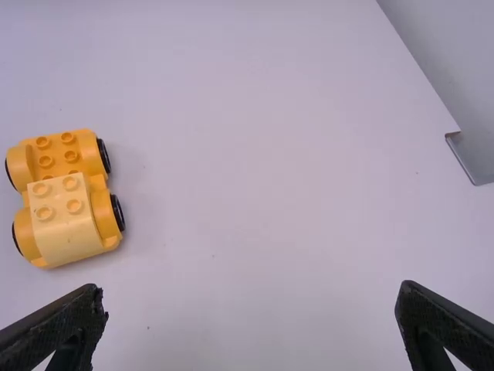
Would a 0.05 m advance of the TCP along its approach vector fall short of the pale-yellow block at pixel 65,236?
yes

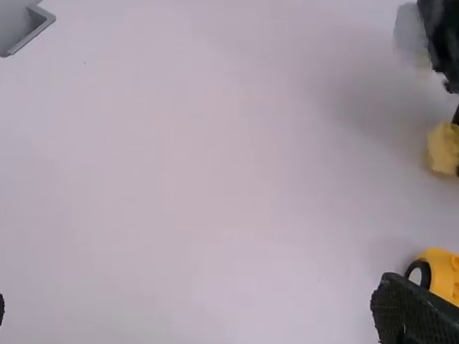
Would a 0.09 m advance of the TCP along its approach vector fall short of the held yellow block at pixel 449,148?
yes

